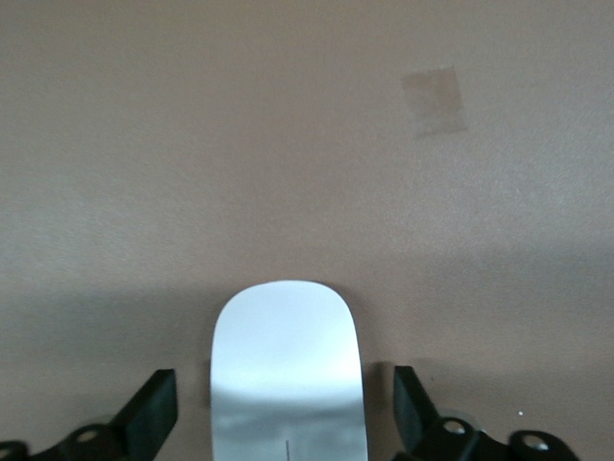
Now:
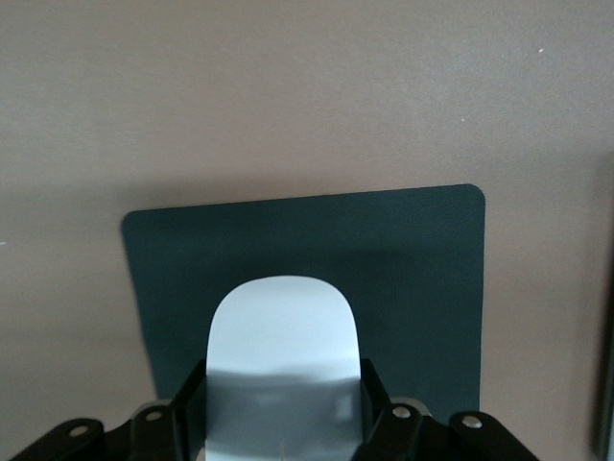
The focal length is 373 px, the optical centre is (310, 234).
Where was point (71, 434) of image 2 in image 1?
on the gripper
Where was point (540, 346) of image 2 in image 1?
out of view
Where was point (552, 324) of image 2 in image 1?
out of view
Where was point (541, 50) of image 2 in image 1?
out of view
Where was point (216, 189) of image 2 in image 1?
out of view
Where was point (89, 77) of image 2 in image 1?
out of view
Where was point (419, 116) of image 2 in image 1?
out of view
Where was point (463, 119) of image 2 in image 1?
out of view
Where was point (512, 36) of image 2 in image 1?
out of view
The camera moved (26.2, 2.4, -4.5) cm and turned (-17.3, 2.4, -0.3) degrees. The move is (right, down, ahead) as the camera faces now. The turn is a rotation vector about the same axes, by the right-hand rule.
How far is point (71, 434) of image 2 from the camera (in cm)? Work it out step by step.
Same point in image 1: it moves with the camera, so can't triangulate
Estimated depth ≈ 10.2 cm
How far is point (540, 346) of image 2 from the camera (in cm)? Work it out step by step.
Same point in image 1: out of view, so can't triangulate
Estimated depth ≈ 22.6 cm
